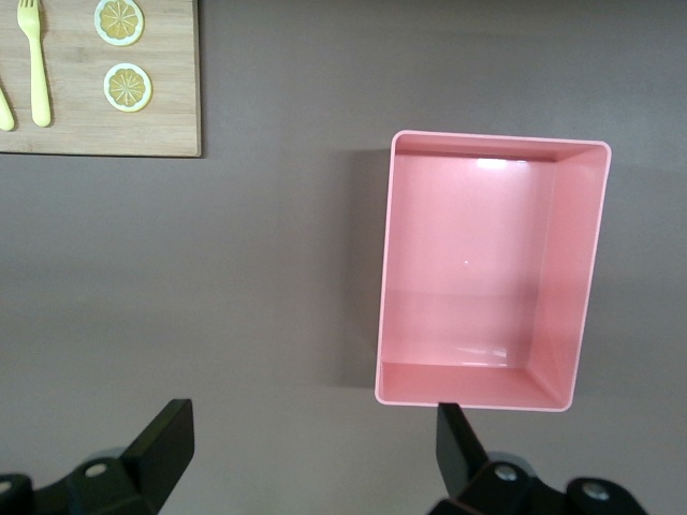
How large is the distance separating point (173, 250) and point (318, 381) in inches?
10.92

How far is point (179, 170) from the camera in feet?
1.824

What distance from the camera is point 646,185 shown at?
21.87 inches

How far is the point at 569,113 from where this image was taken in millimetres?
541

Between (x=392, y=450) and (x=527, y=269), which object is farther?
(x=392, y=450)

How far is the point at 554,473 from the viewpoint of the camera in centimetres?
62.9

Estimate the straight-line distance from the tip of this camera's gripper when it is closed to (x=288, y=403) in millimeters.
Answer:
480

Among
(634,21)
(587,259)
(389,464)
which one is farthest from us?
(389,464)

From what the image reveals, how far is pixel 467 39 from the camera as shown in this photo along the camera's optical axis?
52.6 centimetres

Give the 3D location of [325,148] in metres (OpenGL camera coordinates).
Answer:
(-0.027, 0.147, -0.551)

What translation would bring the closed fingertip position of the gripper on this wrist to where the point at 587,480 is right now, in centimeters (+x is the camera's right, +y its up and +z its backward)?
(7.0, 0.6, 6.4)

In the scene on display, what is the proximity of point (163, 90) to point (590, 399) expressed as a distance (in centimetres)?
73.5

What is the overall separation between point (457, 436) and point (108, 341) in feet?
1.999

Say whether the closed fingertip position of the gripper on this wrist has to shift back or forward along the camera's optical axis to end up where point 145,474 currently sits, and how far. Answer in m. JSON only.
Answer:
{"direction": "back", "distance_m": 0.049}

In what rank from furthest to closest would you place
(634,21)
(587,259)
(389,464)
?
1. (389,464)
2. (634,21)
3. (587,259)

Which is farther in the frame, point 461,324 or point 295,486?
point 295,486

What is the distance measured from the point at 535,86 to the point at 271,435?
0.612m

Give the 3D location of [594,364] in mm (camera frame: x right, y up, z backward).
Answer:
(361, -153, -599)

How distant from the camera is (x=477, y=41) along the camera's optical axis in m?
0.526

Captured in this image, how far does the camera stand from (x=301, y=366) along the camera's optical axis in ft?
1.977

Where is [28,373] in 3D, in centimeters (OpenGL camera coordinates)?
(-46.8, -16.9, -60.6)

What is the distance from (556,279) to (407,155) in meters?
0.256

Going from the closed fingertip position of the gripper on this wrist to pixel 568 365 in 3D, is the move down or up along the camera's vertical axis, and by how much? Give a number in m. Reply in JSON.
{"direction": "down", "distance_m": 0.071}

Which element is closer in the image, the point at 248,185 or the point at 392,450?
the point at 248,185

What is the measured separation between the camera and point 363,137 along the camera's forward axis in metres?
0.548

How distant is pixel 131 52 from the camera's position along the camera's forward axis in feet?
1.704

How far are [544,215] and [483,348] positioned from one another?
20.5cm
